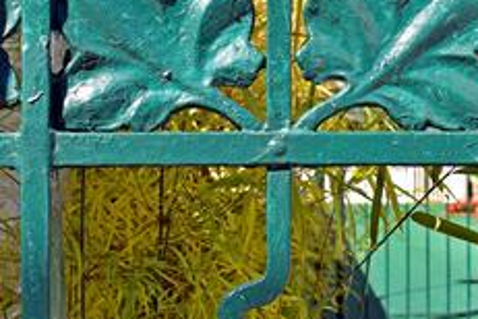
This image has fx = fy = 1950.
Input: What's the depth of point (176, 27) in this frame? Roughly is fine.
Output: Approximately 116 centimeters
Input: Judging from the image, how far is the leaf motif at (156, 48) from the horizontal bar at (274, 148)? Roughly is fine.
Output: Approximately 9 centimeters
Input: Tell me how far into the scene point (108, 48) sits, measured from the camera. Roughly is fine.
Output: Approximately 116 centimeters
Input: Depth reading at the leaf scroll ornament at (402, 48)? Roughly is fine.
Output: Approximately 116 centimeters
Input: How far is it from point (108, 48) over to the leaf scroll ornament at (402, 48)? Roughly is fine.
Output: Approximately 17 centimeters
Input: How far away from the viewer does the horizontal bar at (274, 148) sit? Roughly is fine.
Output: Approximately 115 centimeters
